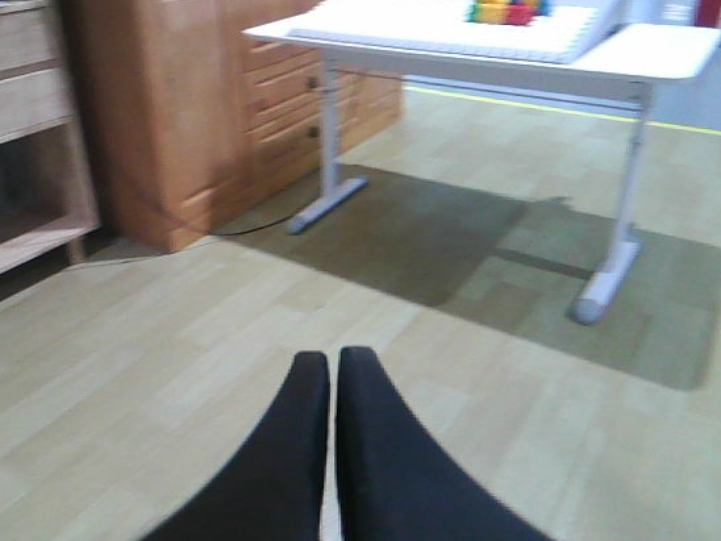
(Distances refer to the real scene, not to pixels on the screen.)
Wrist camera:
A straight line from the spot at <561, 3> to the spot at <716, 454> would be one hundred ten centimetres long.
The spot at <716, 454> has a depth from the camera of one hundred thirty-four centimetres.
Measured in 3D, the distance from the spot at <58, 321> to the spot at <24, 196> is fifty-nine centimetres.
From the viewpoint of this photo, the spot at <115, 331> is one hundred seventy centimetres away.
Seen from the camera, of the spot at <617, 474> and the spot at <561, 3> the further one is the spot at <561, 3>.
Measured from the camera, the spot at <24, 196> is two hundred nine centimetres away.
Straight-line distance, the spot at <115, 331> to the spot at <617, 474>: one hundred twenty-two centimetres.
